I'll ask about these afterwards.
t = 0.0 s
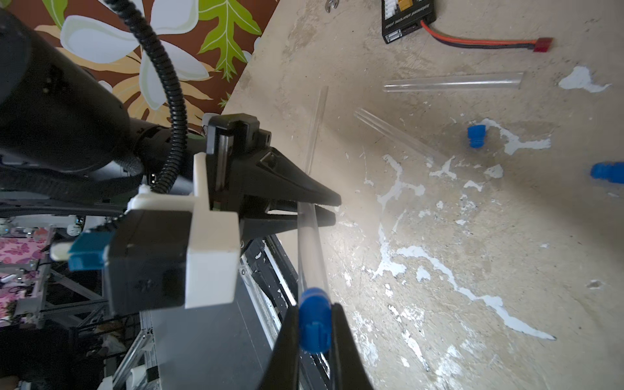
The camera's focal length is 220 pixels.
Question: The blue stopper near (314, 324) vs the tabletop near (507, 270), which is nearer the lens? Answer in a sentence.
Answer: Between the blue stopper near (314, 324) and the tabletop near (507, 270), the one more in the foreground is the blue stopper.

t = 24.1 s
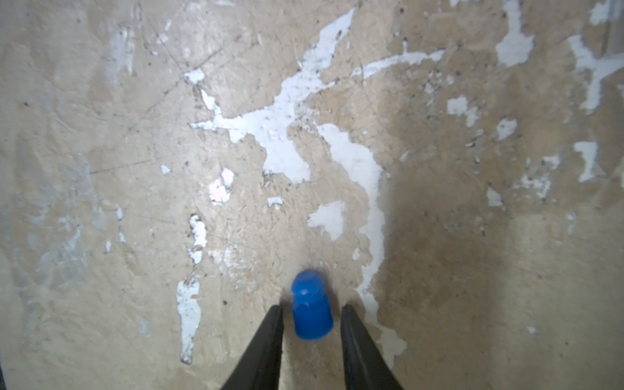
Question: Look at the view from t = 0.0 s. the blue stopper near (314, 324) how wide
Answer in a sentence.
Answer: The width across the blue stopper near (314, 324) works out to 12 millimetres.

